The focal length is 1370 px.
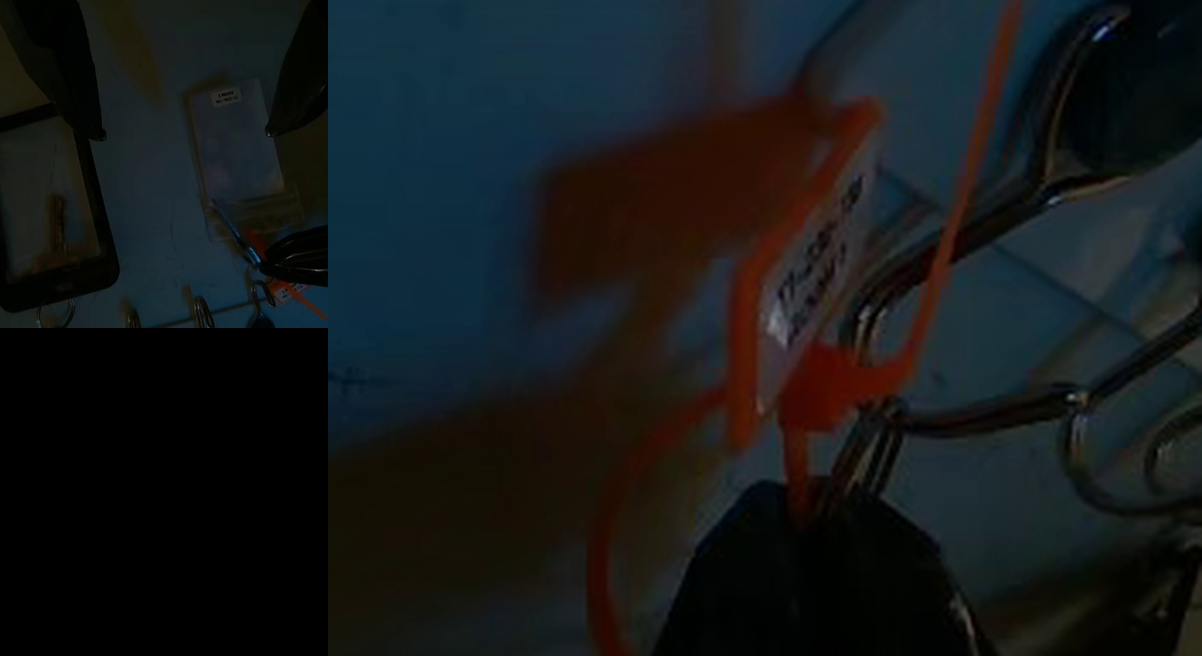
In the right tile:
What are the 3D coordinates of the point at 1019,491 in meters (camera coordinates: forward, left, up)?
(0.172, -0.031, -0.021)

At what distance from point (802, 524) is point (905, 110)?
0.101 ft

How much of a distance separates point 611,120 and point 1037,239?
0.156ft

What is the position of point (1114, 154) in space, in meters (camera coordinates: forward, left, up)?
(0.104, -0.026, 0.013)

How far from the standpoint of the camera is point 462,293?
0.088 metres

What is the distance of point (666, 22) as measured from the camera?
0.081 meters

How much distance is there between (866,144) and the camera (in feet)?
0.316

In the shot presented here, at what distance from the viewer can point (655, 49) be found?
82mm

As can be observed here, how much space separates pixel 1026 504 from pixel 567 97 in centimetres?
11.2

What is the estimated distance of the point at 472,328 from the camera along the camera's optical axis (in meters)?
0.091

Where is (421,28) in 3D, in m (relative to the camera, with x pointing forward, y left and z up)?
(0.073, 0.019, 0.016)

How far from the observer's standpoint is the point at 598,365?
10.1cm

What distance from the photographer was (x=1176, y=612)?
0.214 metres

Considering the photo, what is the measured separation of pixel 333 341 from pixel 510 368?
0.56 inches

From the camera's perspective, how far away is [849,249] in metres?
0.104

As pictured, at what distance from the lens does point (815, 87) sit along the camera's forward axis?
0.300 feet
